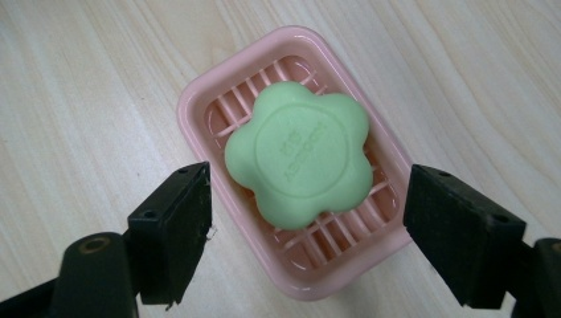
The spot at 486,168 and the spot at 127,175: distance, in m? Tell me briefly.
Approximately 0.213 m.

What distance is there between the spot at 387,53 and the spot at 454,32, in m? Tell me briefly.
Around 0.044 m, point to point.

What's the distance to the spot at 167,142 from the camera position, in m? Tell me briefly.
Roughly 0.175 m from the viewpoint.

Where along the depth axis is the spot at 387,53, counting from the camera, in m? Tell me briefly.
Approximately 0.175 m.

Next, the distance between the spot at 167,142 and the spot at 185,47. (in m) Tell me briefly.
Best guess: 0.061 m.

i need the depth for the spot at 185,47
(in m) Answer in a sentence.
It's 0.181 m away.

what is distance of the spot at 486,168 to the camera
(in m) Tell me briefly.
Roughly 0.167 m.

